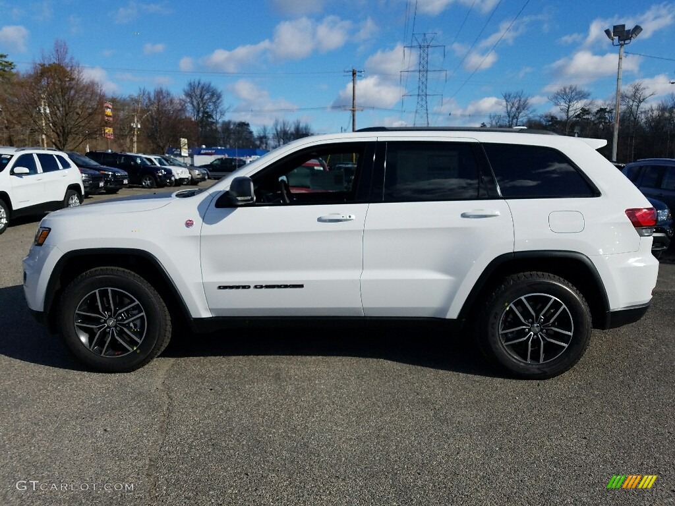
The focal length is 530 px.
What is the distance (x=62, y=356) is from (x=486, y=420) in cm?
340

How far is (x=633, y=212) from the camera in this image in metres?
3.79

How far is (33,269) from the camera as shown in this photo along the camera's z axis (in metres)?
4.02

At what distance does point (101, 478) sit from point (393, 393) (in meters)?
1.90

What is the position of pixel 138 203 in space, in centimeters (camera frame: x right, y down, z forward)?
(-154, -39, 409)

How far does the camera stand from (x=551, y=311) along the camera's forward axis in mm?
3889

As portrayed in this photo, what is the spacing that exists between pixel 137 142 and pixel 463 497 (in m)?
66.8

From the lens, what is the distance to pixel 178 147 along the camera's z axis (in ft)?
220

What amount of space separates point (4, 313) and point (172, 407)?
10.2 feet

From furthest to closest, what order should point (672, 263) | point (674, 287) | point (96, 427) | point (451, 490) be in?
1. point (672, 263)
2. point (674, 287)
3. point (96, 427)
4. point (451, 490)

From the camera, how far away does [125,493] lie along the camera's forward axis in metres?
2.62

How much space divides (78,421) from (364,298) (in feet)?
6.70

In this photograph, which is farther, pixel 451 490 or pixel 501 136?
pixel 501 136

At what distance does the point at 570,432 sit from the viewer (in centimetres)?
321

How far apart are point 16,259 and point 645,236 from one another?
8561mm

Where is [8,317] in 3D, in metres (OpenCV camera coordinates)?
(-3.36, 0.66, 5.40)

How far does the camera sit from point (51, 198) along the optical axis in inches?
485

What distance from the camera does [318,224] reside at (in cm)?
382

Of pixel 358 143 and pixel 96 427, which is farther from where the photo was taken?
pixel 358 143

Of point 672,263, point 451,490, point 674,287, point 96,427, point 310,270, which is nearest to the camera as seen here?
point 451,490

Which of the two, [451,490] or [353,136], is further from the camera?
[353,136]

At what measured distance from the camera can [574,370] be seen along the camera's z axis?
413 cm

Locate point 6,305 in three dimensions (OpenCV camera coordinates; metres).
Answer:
(-3.64, 0.58, 5.80)
